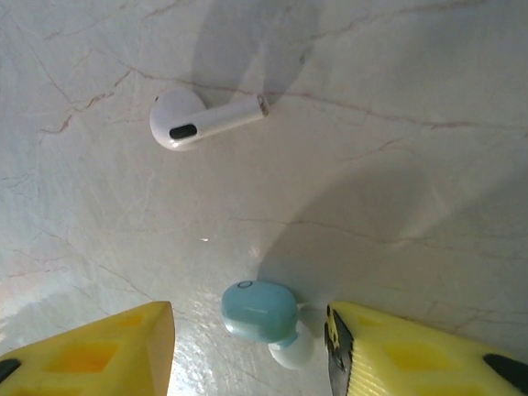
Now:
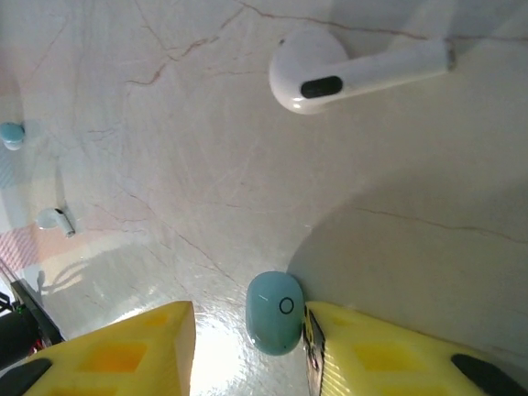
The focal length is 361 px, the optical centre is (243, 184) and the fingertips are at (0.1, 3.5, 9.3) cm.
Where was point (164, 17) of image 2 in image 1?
[67, 77]
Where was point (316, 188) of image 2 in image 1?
[201, 207]
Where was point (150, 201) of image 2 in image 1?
[69, 237]
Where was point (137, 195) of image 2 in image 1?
[57, 234]
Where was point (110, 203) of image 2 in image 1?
[30, 246]
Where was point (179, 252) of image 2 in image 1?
[100, 281]
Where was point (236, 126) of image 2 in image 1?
[135, 164]
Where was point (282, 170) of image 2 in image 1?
[175, 196]
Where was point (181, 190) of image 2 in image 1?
[96, 223]
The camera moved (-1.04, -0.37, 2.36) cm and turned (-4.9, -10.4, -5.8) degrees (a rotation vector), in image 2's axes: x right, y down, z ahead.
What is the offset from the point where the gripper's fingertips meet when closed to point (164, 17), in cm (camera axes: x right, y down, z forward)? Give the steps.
Match in image 1: (67, 77)
Lens distortion: small
With the camera's turn undone = (67, 77) rotated by (4.9, 10.4, 5.8) degrees = (151, 37)
Shift in y = 37 - 17 = 20 px
Pixels from centre = 37 - 184 = -147 px
Depth = (focal length * move down - pixels from centre * move ahead) / shift = (361 * (-0.37) - (-147) * 2.36) / 20 = (-133.57 - (-346.92)) / 20 = 213.35 / 20 = 10.7 cm
Right of the camera = (x - centre x) * depth / focal length = (164 - 243) * 10.7 / 361 = -2.3 cm
Down from the camera = (y - centre y) * depth / focal length = (17 - 184) * 10.7 / 361 = -4.9 cm
From the fingertips = (right, down, depth) - fingertips = (-2.3, -4.9, 10.7) - (0.1, 3.5, 9.3) = (-2.4, -8.4, 1.4) cm
Is that point where the fingertips would close? no
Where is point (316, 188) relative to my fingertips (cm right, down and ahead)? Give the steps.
Match in image 1: (201, 207)
Lens distortion: small
With the camera's turn undone = (201, 207) rotated by (4.9, 10.4, 5.8) degrees = (266, 175)
Shift in x = 266 - 316 = -50 px
Pixels from centre = 266 - 243 = 23 px
Depth = (focal length * move right - pixels from centre * move ahead) / shift = (361 * (-1.04) - 23 * 2.36) / (-50) = (-375.44 - 54.28) / (-50) = -429.72 / (-50) = 8.6 cm
Right of the camera = (x - centre x) * depth / focal length = (316 - 243) * 8.6 / 361 = 1.7 cm
Down from the camera = (y - centre y) * depth / focal length = (188 - 184) * 8.6 / 361 = 0.1 cm
From the fingertips = (right, down, depth) - fingertips = (1.7, 0.1, 8.6) - (0.1, 3.5, 9.3) = (1.6, -3.4, -0.7) cm
Is that point where the fingertips would close? no
